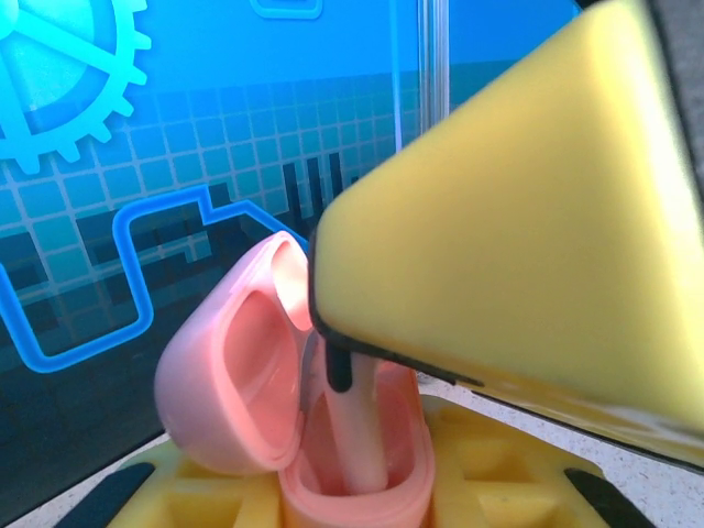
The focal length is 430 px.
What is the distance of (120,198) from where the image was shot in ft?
1.510

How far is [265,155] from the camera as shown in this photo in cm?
57.4

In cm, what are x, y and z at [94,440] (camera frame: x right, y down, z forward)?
(-30.0, 20.6, 49.3)

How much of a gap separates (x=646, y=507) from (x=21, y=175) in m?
0.670

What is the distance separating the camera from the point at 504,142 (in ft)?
0.119

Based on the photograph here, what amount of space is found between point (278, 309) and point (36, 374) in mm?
492

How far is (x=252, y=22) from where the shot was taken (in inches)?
20.44

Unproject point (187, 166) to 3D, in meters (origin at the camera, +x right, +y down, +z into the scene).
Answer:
(-0.194, -0.114, 0.504)

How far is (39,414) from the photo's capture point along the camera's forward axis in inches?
17.64

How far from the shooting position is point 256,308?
0.225 ft

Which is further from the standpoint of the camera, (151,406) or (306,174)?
(306,174)

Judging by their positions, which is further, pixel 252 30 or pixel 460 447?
pixel 252 30

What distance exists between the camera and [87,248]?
0.447m

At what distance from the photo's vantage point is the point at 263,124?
56.1 cm

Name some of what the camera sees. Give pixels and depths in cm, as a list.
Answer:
- pink case (226, 380): 4.7 cm

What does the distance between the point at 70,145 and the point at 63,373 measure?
0.240 metres

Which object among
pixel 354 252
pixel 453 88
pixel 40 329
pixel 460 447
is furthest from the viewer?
pixel 453 88

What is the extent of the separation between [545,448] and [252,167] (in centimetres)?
54.5
